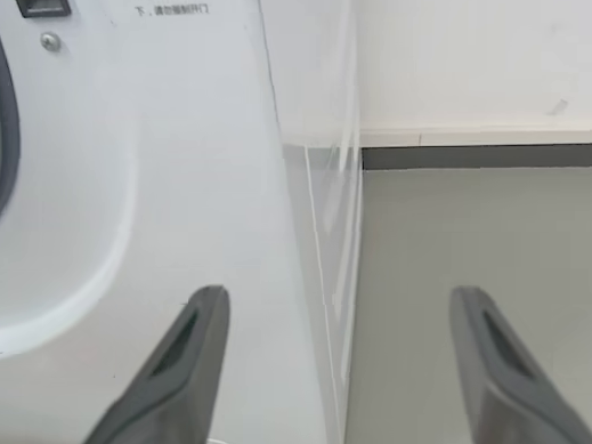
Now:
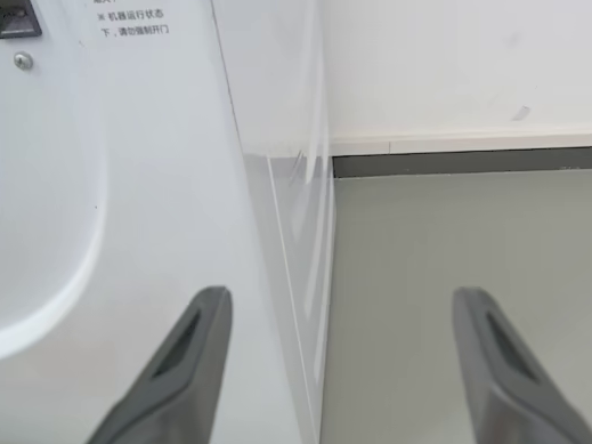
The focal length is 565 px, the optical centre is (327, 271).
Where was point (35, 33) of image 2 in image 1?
[64, 12]
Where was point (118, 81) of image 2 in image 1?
[151, 64]
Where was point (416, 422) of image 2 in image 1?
[445, 426]
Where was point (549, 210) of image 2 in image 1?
[585, 208]
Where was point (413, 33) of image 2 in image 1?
[449, 22]
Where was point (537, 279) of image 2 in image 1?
[573, 279]
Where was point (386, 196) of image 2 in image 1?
[415, 190]
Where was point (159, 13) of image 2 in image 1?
out of view
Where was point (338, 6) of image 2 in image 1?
out of view
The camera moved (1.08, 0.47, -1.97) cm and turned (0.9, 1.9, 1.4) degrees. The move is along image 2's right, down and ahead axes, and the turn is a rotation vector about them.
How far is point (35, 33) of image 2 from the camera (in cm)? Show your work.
In image 1: (64, 12)
Lens distortion: small
With the camera's turn undone = (64, 12) rotated by (-0.9, -1.9, -1.4) degrees = (37, 25)
Parallax in y = 25 − 33 = -8 px, too small to triangulate
Depth by eye ≈ 26.0 cm
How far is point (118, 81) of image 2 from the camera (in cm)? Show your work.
In image 1: (151, 64)
Lens distortion: small
With the camera's turn undone = (151, 64) rotated by (-0.9, -1.9, -1.4) degrees = (126, 76)
Parallax in x = 126 − 118 = 8 px, too small to triangulate
Depth by eye ≈ 25.6 cm
